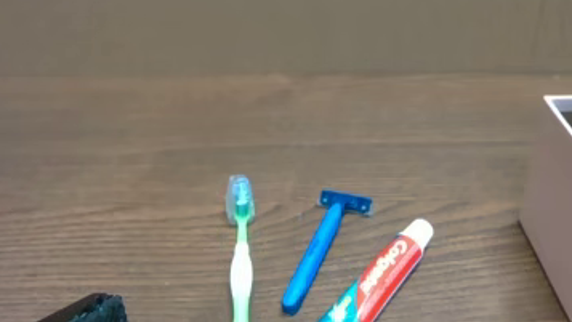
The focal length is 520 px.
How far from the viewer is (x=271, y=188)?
0.428m

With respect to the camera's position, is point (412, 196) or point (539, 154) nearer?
point (539, 154)

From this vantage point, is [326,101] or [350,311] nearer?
[350,311]

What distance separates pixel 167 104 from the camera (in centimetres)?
56.4

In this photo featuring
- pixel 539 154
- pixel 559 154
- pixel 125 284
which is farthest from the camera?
pixel 125 284

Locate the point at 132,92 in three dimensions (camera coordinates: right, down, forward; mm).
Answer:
(-163, -75, 595)

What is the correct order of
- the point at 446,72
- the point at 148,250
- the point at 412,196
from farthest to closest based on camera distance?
the point at 446,72
the point at 412,196
the point at 148,250

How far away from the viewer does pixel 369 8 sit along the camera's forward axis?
0.559 meters

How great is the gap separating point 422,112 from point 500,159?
0.106m

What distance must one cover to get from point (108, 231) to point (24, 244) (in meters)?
0.054

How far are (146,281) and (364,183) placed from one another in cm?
17.7

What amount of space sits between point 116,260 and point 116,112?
0.225 meters

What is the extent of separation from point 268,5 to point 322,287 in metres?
0.345

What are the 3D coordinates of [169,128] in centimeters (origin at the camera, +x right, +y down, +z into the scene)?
(-10.9, -3.1, 52.0)

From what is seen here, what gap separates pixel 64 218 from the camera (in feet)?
1.358

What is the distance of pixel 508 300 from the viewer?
30.8 centimetres

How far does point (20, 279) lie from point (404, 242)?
0.246m

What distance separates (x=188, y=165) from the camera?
46.4cm

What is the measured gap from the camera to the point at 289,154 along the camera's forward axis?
0.469 metres

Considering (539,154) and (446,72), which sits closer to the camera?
(539,154)

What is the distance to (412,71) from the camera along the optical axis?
59.8 centimetres

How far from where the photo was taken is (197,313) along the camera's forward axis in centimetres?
32.5

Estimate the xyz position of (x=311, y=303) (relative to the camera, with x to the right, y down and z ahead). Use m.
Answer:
(0.017, 0.087, 0.322)
